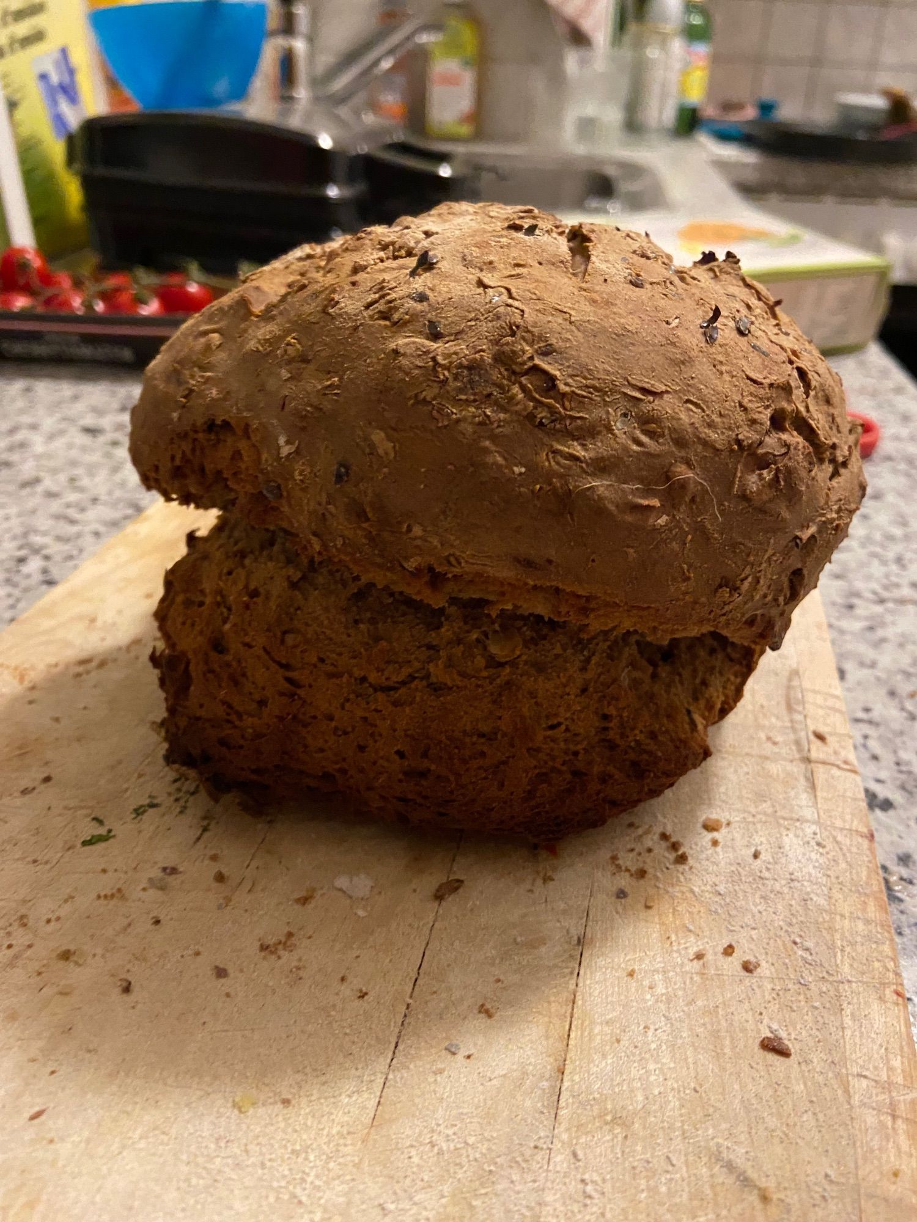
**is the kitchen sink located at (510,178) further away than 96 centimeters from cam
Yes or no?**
yes

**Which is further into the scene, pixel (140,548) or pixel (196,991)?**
pixel (140,548)

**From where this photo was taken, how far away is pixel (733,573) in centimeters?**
61

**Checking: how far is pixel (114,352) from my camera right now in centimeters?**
108

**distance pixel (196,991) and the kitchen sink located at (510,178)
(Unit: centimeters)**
92

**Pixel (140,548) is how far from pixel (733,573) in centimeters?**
38

